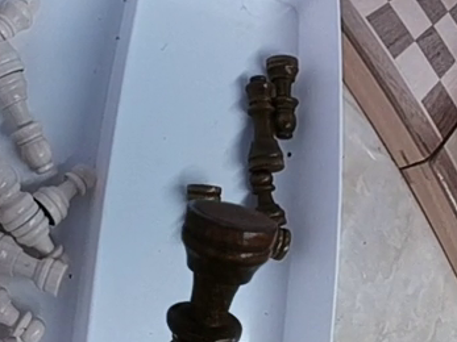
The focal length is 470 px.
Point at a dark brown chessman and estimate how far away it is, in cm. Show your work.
Position in the image: (281, 67)
Edge pixels: (282, 55), (282, 138)
Span in pixels = 138 - 55 = 83 px
Actual span ~ 4.3 cm
Depth = focal length * actual span / span in pixels = 470 * 4.3 / 83 = 24.3 cm
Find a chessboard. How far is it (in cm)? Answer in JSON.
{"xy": [453, 65], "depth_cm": 27.8}
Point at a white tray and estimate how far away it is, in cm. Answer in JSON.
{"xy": [166, 9], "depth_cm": 23.1}
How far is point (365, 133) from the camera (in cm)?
26.4
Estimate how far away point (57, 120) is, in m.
0.198
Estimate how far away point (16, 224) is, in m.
0.164
